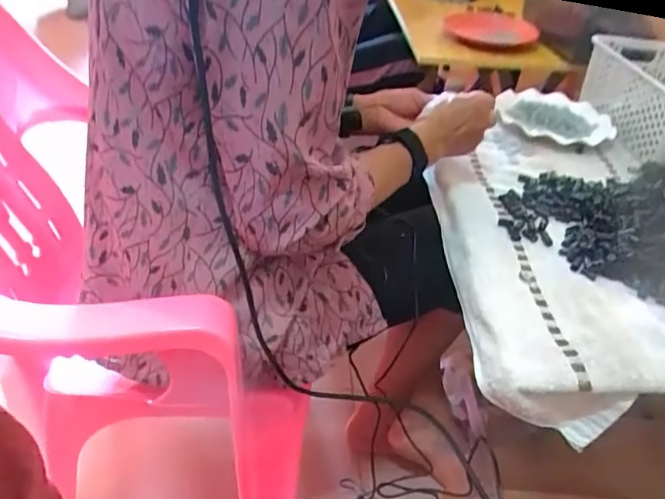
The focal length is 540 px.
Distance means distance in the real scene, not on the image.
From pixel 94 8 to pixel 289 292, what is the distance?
1.038 feet

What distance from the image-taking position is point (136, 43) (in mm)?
427

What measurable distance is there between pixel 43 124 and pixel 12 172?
0.286 ft

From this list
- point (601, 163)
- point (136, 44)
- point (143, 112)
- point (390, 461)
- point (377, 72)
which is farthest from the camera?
point (377, 72)

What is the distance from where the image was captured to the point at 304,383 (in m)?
0.62

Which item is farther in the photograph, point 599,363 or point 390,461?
point 390,461

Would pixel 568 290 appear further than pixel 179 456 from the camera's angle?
No

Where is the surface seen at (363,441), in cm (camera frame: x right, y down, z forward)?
(5.2, 32.5, 92.2)

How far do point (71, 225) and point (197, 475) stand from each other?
460mm

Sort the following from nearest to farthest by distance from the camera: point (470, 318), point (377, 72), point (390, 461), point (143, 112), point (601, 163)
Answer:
point (143, 112)
point (470, 318)
point (601, 163)
point (390, 461)
point (377, 72)

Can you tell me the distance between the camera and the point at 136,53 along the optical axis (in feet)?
1.40

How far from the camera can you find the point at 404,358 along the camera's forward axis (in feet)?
2.30

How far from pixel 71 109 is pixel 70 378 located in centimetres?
37.5

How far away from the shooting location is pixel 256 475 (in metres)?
0.70

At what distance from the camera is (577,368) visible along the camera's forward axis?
18.53 inches

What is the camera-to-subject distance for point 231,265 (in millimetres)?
528

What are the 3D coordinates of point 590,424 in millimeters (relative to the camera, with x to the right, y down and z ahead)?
(235, 159, 493)

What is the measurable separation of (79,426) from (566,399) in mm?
542

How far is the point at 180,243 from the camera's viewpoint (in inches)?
20.01

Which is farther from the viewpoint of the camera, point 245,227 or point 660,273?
point 660,273

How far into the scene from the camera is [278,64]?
426mm

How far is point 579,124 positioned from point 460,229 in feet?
1.24

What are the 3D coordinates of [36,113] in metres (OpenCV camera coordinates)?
(-0.417, -0.191, 0.764)
